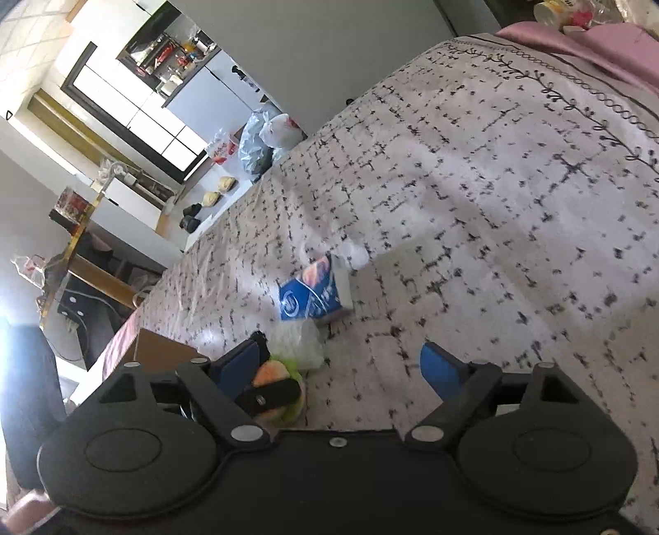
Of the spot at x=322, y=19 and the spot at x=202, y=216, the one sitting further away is the spot at x=202, y=216.
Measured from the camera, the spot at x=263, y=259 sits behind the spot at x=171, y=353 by ninety-four millimetres.
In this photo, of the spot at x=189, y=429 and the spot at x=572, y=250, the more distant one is the spot at x=572, y=250.
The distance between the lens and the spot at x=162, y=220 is two thousand six hundred seventy-one millimetres.
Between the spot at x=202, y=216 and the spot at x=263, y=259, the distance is one thousand nine hundred five millimetres.
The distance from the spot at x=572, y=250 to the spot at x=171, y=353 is three hundred eighty-three millimetres.
